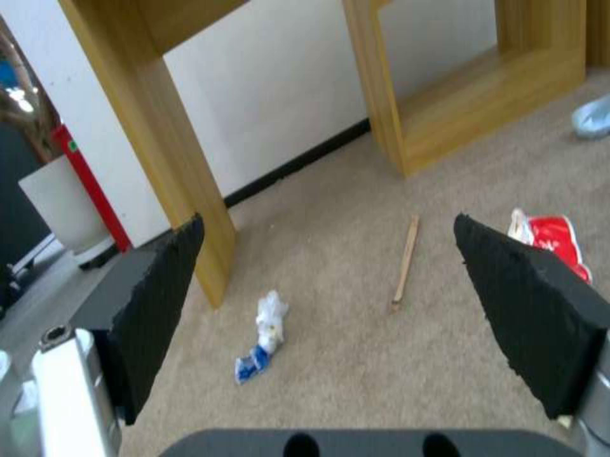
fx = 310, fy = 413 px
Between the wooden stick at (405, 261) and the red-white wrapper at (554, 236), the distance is 28.0 cm.
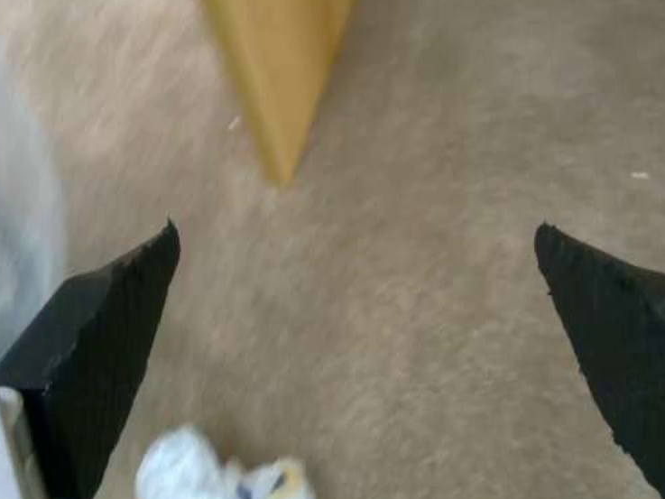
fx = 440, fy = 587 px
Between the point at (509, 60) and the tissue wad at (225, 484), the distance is 42.8 cm.
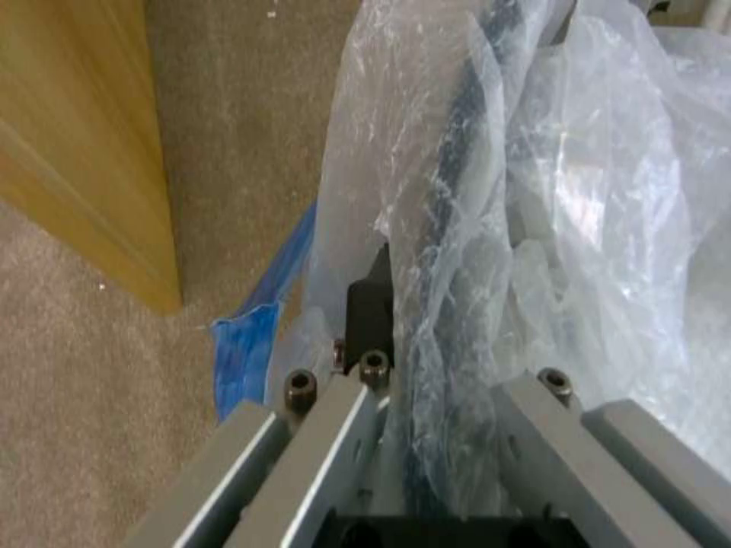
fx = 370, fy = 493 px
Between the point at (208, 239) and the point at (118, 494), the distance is 25.3 cm.
